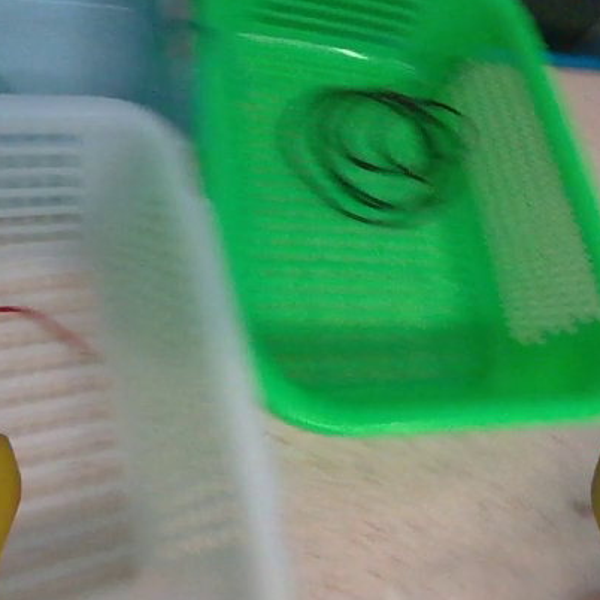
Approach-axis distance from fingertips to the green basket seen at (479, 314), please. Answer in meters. 0.300 m
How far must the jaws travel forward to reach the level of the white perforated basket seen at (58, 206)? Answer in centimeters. 22.9 cm
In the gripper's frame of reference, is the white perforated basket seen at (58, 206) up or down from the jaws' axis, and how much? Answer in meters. down 0.048 m
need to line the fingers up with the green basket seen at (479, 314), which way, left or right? right
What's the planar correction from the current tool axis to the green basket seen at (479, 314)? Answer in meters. right 0.130 m / down 0.161 m
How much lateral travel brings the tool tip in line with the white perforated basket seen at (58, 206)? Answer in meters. left 0.137 m
